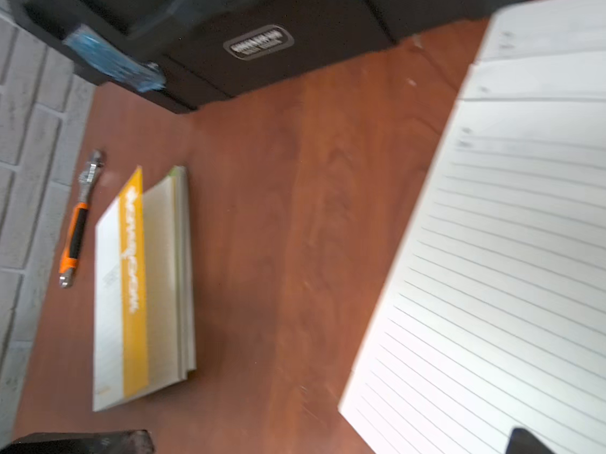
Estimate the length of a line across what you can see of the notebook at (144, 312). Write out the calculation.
Real size ~ 19.9 cm
Edge pixels: (144, 192), (144, 395)
Size in the image = 395 - 192 = 203 px
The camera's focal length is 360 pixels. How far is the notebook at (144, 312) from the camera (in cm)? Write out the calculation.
Depth = focal length * real size / size in the image = 360 * 19.9 / 203 = 35.3 cm
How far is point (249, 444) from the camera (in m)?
0.275
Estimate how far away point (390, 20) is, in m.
0.248
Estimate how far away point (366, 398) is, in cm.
22.8
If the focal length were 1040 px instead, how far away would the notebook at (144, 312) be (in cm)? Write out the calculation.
Depth = focal length * real size / size in the image = 1040 * 19.9 / 203 = 102.0 cm
